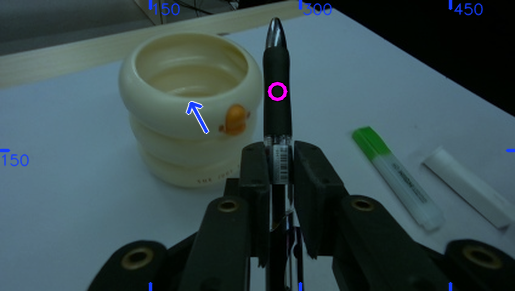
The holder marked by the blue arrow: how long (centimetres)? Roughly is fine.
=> close to 12 cm
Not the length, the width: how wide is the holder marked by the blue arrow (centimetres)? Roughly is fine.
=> Probably around 9 cm.
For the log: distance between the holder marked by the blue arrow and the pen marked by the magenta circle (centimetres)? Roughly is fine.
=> Just about 8 cm.
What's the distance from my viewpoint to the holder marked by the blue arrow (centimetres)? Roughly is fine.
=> That's 16 cm.
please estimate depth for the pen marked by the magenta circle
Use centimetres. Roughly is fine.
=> It's about 9 cm away.
